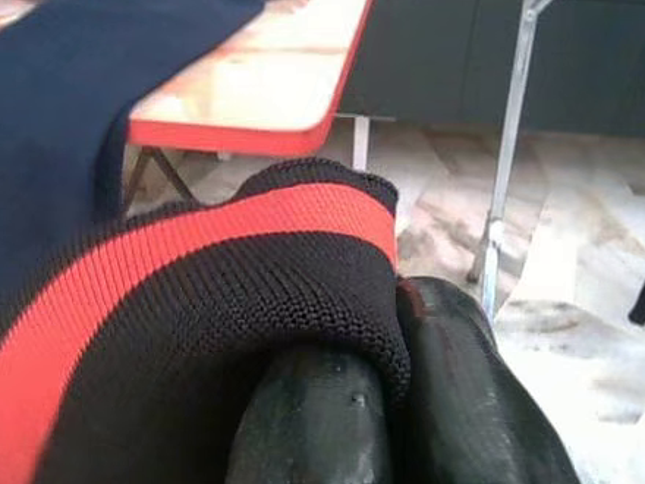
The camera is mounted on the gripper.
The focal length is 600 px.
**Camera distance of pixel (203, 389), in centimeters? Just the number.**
7.0

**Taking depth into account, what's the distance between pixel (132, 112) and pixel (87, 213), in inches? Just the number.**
2.5

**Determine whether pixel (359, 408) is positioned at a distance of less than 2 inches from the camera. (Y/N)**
N

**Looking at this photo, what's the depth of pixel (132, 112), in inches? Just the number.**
13.6

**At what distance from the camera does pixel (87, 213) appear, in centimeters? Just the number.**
34.3

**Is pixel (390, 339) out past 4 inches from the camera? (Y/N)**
N

